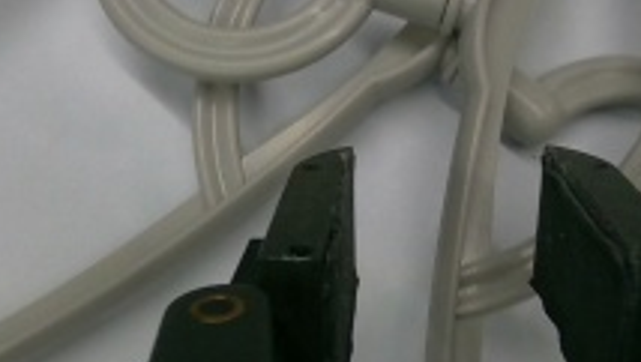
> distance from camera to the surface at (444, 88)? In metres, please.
0.149 m
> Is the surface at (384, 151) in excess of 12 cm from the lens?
yes
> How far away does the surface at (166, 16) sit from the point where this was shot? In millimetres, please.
138 mm
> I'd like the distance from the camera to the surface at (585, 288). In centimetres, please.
7.9 cm
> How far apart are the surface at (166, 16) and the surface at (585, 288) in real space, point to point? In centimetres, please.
10.0 cm
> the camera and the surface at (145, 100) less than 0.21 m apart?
yes
